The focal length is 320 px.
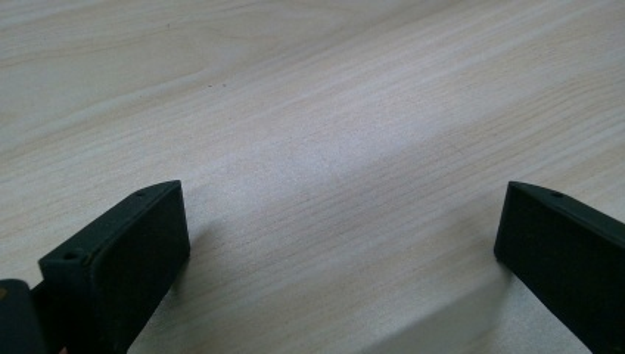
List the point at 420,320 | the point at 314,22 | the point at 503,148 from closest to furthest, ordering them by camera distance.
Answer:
the point at 420,320
the point at 503,148
the point at 314,22

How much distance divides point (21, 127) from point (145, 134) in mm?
49

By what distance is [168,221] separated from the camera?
3.11 inches

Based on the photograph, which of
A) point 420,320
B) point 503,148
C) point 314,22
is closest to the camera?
point 420,320

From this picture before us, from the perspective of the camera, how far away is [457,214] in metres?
0.107

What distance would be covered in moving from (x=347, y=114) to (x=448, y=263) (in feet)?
0.208

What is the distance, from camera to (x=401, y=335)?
92mm

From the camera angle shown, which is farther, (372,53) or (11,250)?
(372,53)

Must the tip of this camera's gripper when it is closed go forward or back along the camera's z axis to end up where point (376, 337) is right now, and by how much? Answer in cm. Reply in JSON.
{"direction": "back", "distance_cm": 2.1}

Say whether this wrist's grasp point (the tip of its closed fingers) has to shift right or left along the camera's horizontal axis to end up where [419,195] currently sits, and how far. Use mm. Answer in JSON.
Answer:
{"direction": "right", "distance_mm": 27}

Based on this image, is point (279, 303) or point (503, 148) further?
point (503, 148)

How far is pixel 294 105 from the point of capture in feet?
0.411

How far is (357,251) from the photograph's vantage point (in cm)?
10.2

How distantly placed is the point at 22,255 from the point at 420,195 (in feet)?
0.435

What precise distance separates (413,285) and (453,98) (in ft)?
0.245

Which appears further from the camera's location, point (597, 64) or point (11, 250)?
point (597, 64)

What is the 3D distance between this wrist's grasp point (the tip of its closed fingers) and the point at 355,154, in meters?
0.017

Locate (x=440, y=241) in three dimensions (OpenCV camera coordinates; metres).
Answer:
(0.041, 0.021, 0.103)

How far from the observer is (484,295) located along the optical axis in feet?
0.316

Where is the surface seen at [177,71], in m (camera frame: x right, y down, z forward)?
(-0.056, -0.044, 0.133)

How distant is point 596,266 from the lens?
0.190ft

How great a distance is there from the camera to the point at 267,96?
127 millimetres

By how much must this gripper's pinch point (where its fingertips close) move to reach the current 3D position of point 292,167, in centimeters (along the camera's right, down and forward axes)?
(-1.7, -1.1, 0.1)

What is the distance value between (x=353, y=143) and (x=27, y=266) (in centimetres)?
11.5

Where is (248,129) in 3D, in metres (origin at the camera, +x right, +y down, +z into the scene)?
(-0.024, -0.018, 0.121)

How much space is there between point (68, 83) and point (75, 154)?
0.117 ft

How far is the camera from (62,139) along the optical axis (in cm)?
12.0
